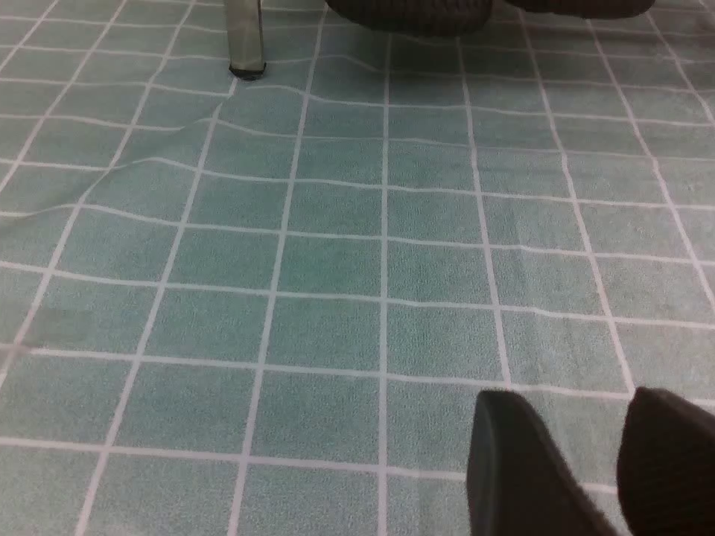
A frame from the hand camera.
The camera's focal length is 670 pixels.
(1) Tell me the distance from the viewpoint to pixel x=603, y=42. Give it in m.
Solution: 0.514 metres.
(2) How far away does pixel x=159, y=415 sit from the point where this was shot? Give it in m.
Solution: 0.249 metres.
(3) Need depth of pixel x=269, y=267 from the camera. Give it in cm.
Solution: 31.1 centimetres.
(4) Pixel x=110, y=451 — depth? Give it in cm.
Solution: 23.7 centimetres.
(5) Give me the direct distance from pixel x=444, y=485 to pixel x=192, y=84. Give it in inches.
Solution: 12.0 inches.
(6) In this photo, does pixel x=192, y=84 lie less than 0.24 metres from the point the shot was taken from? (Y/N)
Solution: N.
